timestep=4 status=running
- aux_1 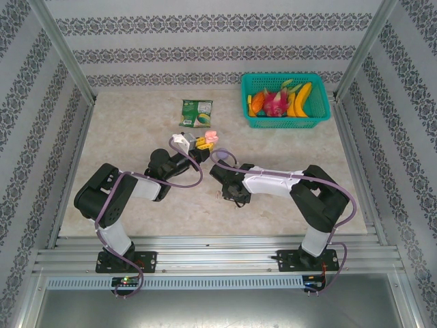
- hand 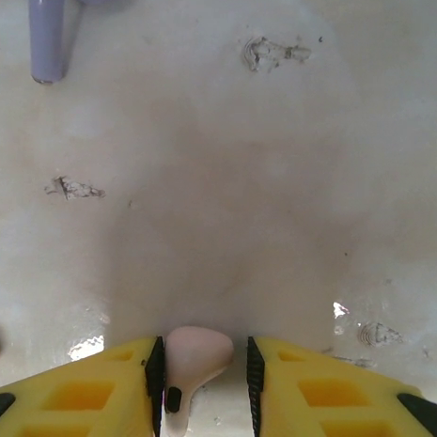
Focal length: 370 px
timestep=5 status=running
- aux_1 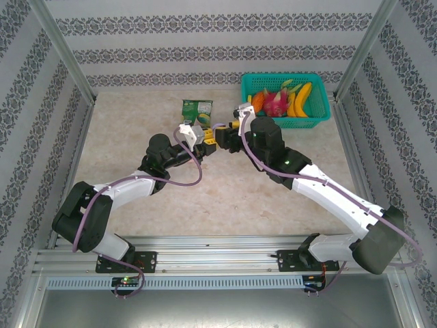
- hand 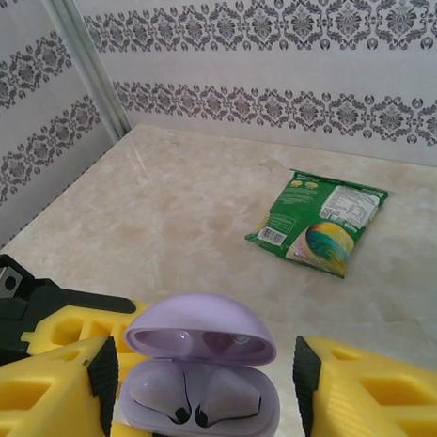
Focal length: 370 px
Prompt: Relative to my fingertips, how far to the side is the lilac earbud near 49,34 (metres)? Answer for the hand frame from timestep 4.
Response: left 0.03

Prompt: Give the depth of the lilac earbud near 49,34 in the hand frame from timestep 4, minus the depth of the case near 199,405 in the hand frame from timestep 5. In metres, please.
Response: -0.03

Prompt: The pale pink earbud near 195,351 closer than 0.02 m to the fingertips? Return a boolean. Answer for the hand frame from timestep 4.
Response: true

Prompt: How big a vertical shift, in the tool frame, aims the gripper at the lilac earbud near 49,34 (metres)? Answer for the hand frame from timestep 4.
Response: up 0.07

